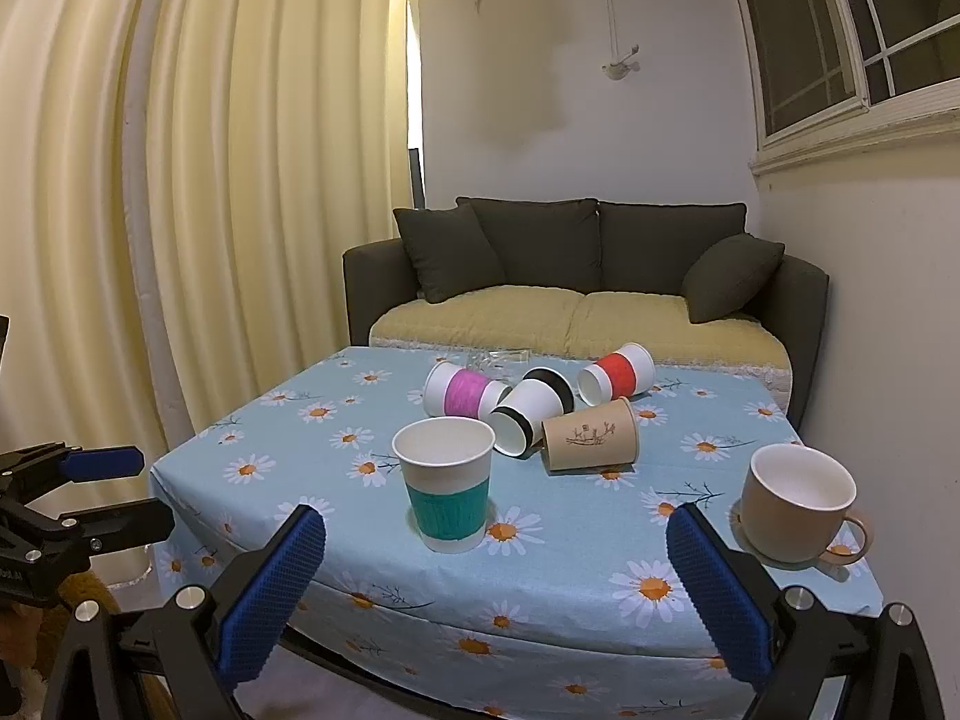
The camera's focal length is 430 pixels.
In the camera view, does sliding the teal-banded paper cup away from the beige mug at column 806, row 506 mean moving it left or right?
left
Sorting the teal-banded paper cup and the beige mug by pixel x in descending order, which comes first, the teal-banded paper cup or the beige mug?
the beige mug
